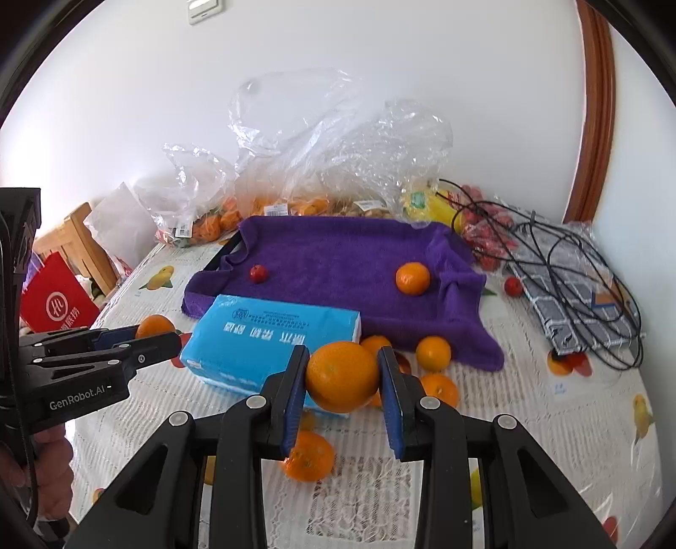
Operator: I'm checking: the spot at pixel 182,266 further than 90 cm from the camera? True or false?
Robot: False
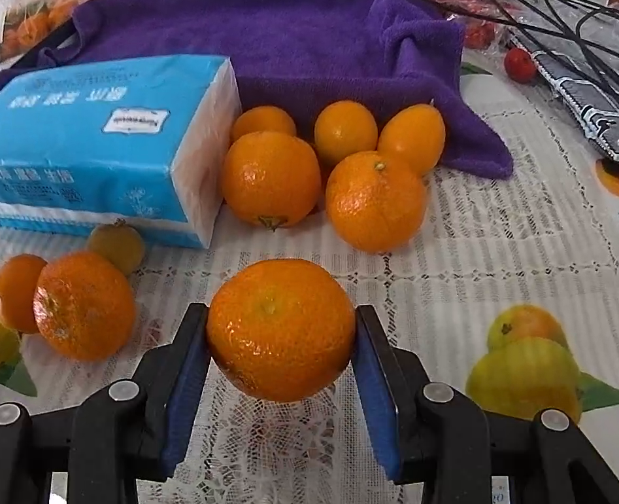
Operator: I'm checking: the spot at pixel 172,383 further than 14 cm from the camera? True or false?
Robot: False
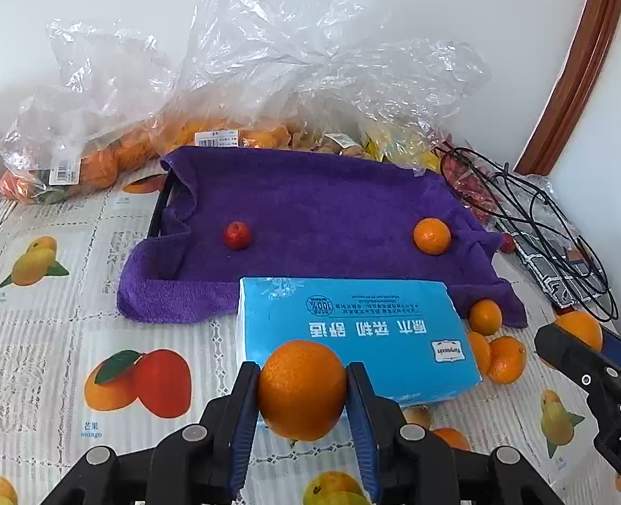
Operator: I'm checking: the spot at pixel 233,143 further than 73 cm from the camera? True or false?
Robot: False
